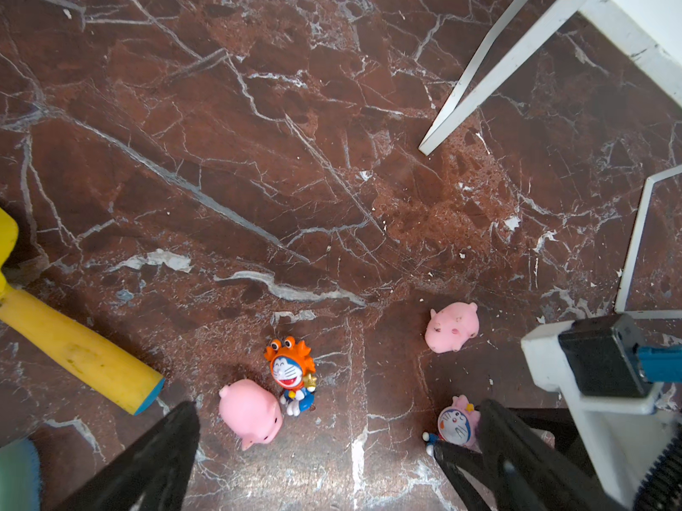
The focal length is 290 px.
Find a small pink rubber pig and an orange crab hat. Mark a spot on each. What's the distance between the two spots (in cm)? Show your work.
Small pink rubber pig: pixel (250, 413), depth ≈ 19.2 cm
Orange crab hat: pixel (290, 376), depth ≈ 20.3 cm
Offset across the image ≈ 3.2 cm
Depth offset = 20.3 − 19.2 = 1.1 cm
Distance = √(offset across the image² + depth offset²) = √(3.2² + 1.1²) = 3.4 cm
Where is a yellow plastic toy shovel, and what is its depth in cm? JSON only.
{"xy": [18, 305], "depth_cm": 17.1}
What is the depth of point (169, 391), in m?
0.205
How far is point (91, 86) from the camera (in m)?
0.233
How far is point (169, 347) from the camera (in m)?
0.211
